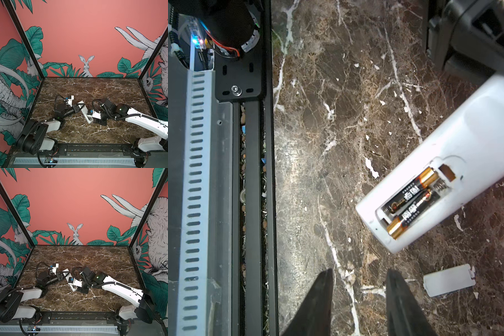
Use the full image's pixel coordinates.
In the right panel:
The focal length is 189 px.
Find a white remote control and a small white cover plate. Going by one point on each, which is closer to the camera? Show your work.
White remote control: at (477, 151), depth ≈ 11.6 cm
Small white cover plate: at (448, 280), depth ≈ 23.8 cm
Compare the depths: 11.6 < 23.8
Closer to the camera: white remote control
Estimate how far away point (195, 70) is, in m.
0.296
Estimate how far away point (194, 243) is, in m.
0.253
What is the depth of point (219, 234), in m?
0.254
